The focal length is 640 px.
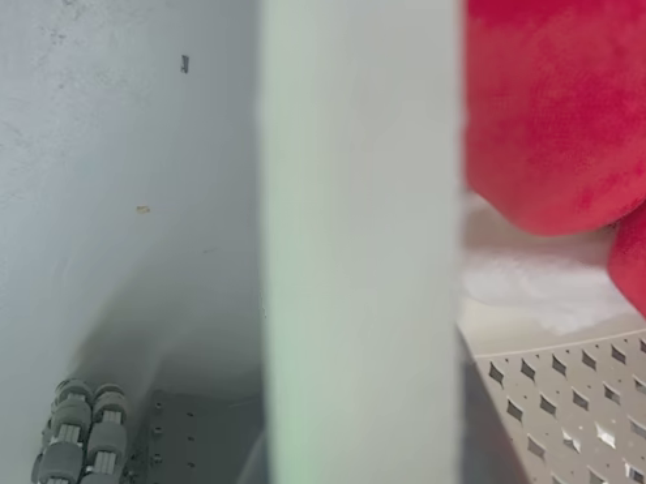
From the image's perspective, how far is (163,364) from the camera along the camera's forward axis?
1.459 feet

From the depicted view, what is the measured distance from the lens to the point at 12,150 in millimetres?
373

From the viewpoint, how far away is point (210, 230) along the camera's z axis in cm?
40.8

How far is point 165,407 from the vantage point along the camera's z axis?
1.457 feet

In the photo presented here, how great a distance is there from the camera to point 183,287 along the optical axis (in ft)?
1.38

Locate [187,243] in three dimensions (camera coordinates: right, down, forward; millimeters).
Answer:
(-83, 1, 410)

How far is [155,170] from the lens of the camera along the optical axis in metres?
0.39

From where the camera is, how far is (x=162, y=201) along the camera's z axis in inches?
15.63

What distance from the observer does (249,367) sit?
44.3 cm

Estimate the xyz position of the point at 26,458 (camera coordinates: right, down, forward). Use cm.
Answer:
(-20.1, 14.8, 45.5)

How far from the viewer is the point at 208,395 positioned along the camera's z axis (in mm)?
461

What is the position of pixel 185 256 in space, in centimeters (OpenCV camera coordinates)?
(-8.4, 0.9, 41.3)
